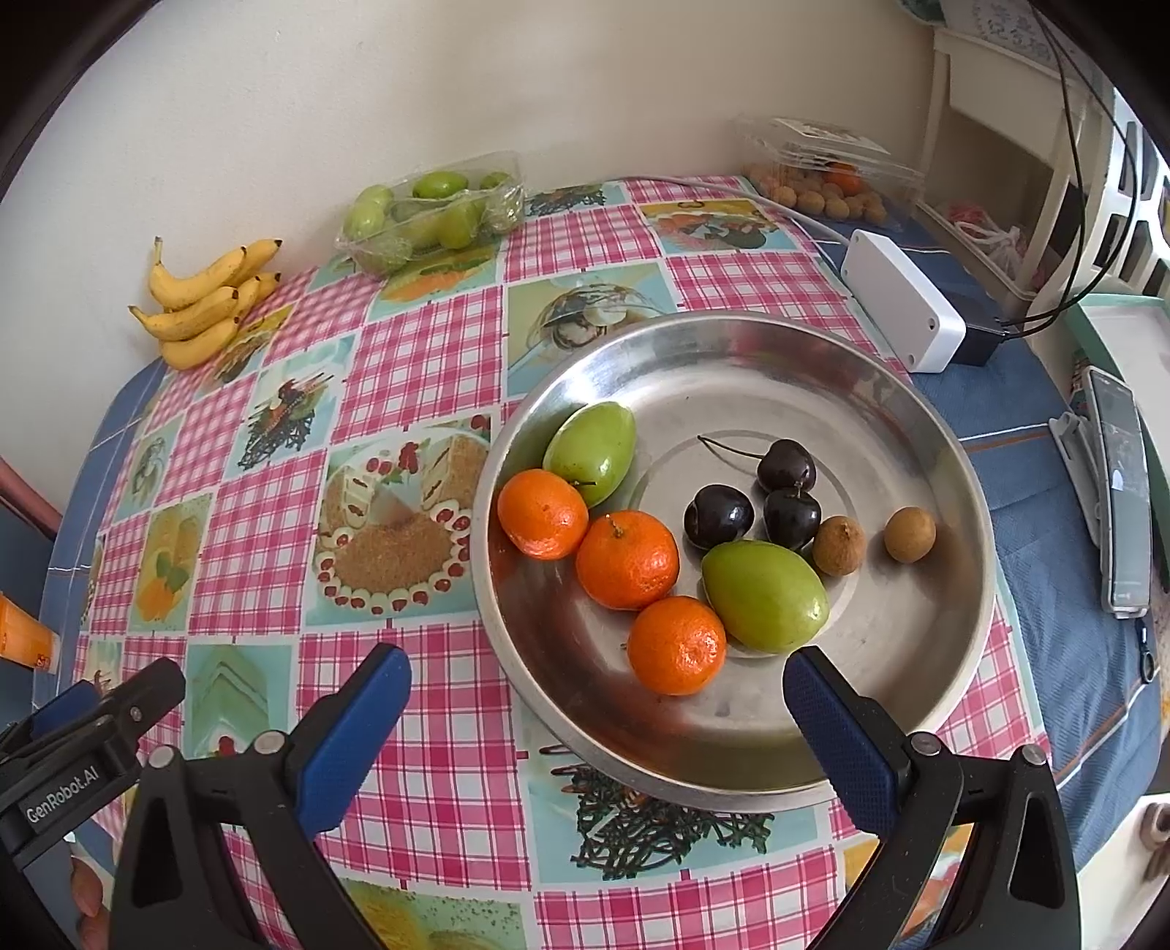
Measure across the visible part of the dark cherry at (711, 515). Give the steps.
Real size ≈ 3.0 cm
Edge pixels: (684, 525), (750, 502)
Size in pixels = √((750 - 684)² + (525 - 502)²) = 70 px
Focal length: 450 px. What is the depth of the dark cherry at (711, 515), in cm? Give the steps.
Depth = focal length × real size / size in pixels = 450 × 3.0 / 70 = 19.3 cm
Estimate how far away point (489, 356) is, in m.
0.279
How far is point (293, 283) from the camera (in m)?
0.413
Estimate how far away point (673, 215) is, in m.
0.345
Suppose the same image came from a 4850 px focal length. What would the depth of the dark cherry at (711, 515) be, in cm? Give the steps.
Depth = focal length × real size / size in pixels = 4850 × 3.0 / 70 = 207.9 cm
